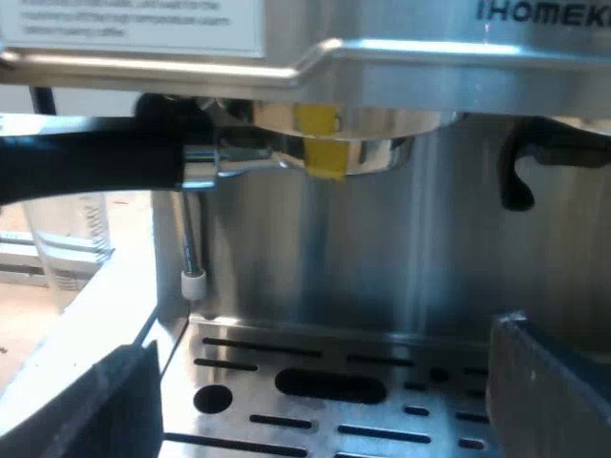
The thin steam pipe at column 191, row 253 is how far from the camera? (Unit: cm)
30.6
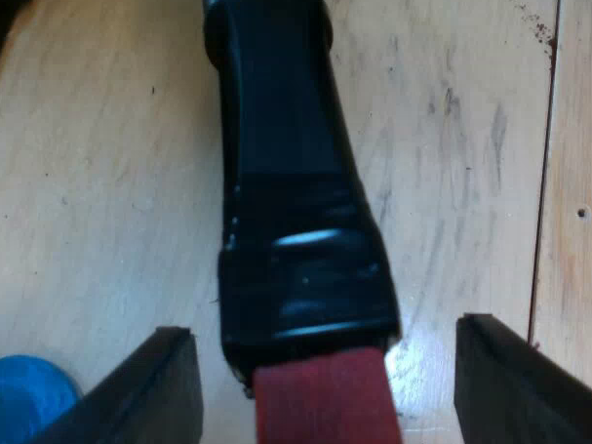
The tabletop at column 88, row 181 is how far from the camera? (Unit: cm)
26.0
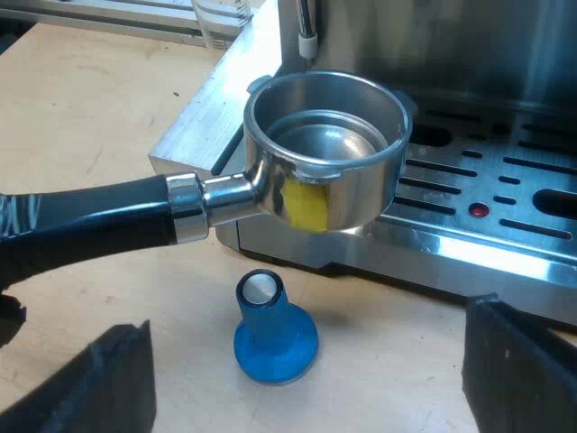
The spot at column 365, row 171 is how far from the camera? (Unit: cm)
17.9
